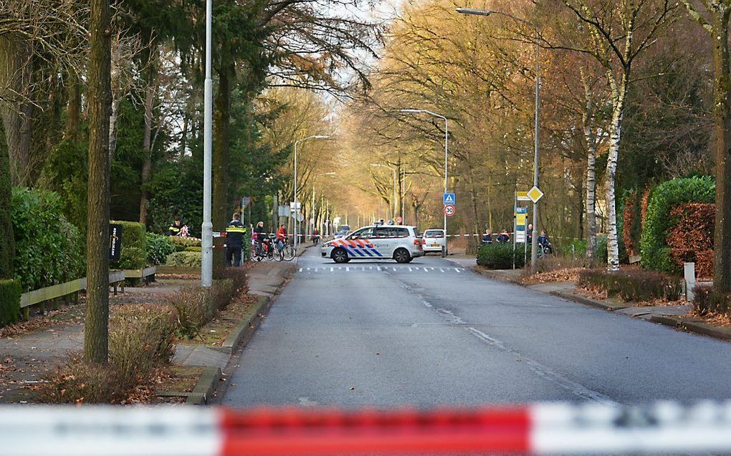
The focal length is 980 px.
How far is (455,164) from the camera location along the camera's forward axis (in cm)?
5838

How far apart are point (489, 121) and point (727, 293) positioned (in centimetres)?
2763

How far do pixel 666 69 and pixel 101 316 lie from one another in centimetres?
2746

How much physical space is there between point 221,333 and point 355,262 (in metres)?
36.0

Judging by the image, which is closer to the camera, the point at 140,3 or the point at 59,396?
the point at 59,396

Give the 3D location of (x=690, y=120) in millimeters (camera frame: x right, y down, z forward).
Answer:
(11006, -3640, 33031)

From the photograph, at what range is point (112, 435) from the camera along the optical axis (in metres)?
1.41

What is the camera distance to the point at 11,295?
45.3ft

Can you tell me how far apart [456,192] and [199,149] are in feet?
61.5

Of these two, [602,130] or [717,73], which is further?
[602,130]

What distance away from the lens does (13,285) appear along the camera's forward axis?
1372 cm

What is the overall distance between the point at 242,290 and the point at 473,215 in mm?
41141

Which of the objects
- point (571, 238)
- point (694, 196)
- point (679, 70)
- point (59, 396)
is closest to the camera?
point (59, 396)

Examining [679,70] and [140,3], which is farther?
[679,70]

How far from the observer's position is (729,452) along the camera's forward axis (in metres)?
6.87

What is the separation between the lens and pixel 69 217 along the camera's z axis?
824 inches

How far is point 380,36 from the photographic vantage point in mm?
23375

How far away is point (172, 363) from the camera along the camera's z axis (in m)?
11.0

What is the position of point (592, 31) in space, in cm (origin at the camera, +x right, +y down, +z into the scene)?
(634, -549, 2727)

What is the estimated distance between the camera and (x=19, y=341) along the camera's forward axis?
1259cm

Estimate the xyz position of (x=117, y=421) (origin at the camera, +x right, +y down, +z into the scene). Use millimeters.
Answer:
(-371, 290, 1462)

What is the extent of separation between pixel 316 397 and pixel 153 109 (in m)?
40.1

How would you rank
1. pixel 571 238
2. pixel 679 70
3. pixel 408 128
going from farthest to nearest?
1. pixel 408 128
2. pixel 571 238
3. pixel 679 70
